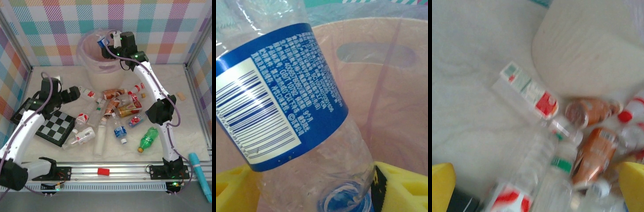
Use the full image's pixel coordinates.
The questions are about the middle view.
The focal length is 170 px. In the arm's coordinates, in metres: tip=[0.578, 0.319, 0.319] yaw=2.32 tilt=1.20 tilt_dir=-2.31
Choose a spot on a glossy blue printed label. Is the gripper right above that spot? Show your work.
Glossy blue printed label: pixel (305, 66)
Spot straight below the gripper: (314, 172)
Gap right in the picture ≈ 0.008 m (measured in the arm's xy plane; from this camera angle, the point appears left of the landing spot)
Gap up in the picture ≈ 0.022 m
Picture right, in the arm's axes = (cos(yaw), sin(yaw)) = (cos(2.32), sin(2.32)) = (-0.681, 0.732)
Picture up, in the arm's axes = (-sin(yaw), cos(yaw)) = (-0.732, -0.681)
Move = gap right × picture right + gap up × picture up = 0.008 × (-0.681, 0.732) + 0.022 × (-0.732, -0.681) = (-0.022, -0.009) m
New position = tip + move = (0.578, 0.319) + (-0.022, -0.009) = (0.556, 0.310) m
Distance to move = √((-0.022)² + (-0.009)²) = 0.024 m
Lined up (within 0.02 m)? 0.024 ≥ 0.02, so no
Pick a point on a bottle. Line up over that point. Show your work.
Bottle: pixel (283, 101)
Spot straight below the gripper: (314, 172)
Gap right in the picture ≈ -0.001 m
Gap up in the picture ≈ 0.009 m
Picture right, in the arm's axes = (cos(yaw), sin(yaw)) = (cos(2.32), sin(2.32)) = (-0.681, 0.732)
Picture up, in the arm's axes = (-sin(yaw), cos(yaw)) = (-0.732, -0.681)
Move = gap right × picture right + gap up × picture up = -0.001 × (-0.681, 0.732) + 0.009 × (-0.732, -0.681) = (-0.006, -0.007) m
New position = tip + move = (0.578, 0.319) + (-0.006, -0.007) = (0.572, 0.312) m
Distance to move = √((-0.006)² + (-0.007)²) = 0.009 m
Lined up before moving (within 0.02 m)? 0.009 < 0.02, so yes
